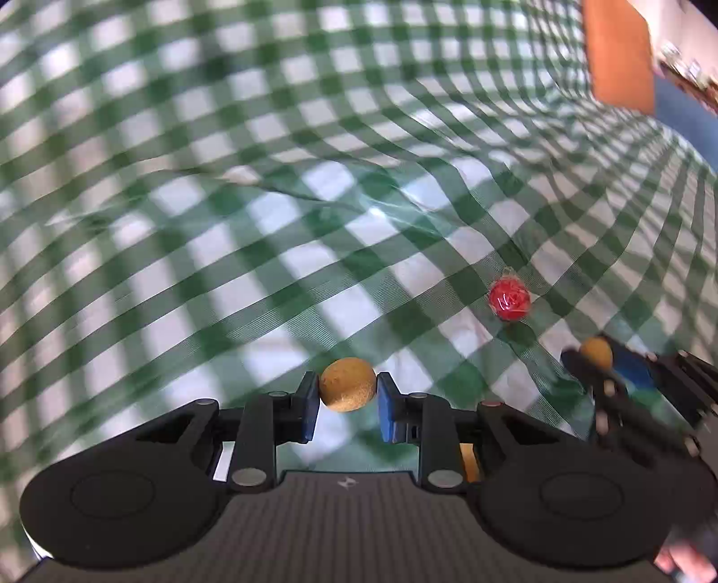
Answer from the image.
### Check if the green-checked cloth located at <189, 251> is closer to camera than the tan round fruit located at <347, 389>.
nope

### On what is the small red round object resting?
On the tablecloth

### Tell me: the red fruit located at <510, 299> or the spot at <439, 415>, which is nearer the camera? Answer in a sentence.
The spot at <439, 415> is the nearer one.

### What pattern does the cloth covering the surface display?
The cloth displays a green and white checked pattern.

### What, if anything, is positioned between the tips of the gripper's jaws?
A small, round, tan object is between the tips of the jaws.

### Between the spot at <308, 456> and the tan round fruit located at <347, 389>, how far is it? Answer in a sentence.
I'd say 6.6 centimetres.

